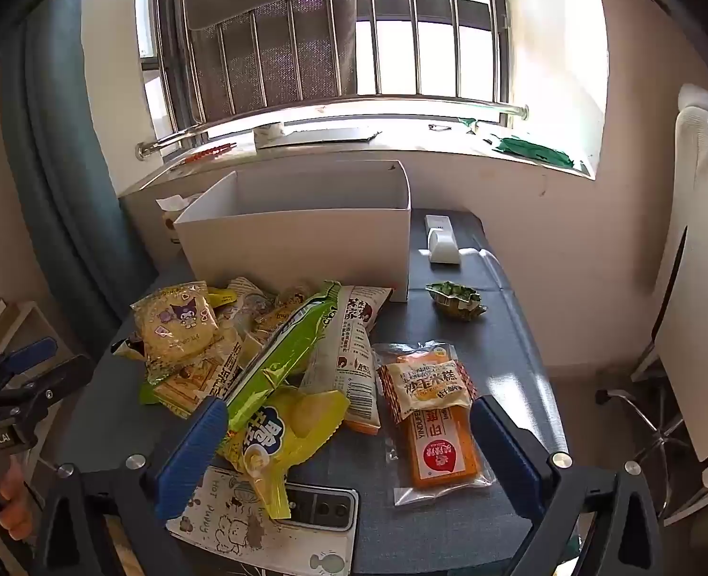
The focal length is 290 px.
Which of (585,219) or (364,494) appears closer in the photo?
(364,494)

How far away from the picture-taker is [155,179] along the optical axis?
631mm

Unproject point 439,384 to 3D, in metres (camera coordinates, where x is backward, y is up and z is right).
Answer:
(-0.220, -0.077, 0.070)

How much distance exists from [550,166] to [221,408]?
67.5 centimetres

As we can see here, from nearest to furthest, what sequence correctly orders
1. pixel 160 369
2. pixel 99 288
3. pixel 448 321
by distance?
pixel 160 369 < pixel 448 321 < pixel 99 288

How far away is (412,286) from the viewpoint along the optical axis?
0.370 m

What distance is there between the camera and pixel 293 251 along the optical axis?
320mm

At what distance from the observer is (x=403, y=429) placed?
22.0cm

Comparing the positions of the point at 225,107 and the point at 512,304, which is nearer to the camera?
the point at 512,304

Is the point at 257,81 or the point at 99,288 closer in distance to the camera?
the point at 99,288

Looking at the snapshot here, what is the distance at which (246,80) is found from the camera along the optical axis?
772 mm

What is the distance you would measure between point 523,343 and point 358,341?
0.629 feet

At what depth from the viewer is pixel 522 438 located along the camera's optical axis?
71 millimetres

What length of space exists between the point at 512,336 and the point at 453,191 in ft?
1.140

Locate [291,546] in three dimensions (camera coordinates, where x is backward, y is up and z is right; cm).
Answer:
(-14.2, -18.0, -4.3)

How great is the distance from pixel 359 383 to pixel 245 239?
8.14 inches

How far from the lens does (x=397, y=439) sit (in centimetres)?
21.7

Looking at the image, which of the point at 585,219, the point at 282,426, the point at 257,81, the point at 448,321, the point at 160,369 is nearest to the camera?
the point at 282,426

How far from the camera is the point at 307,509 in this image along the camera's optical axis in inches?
6.51

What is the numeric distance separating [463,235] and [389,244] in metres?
0.234

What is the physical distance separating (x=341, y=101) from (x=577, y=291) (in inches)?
35.59

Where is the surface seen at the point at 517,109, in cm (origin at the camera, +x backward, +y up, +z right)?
(-72.7, 60.7, 54.0)

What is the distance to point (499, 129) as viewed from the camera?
636mm
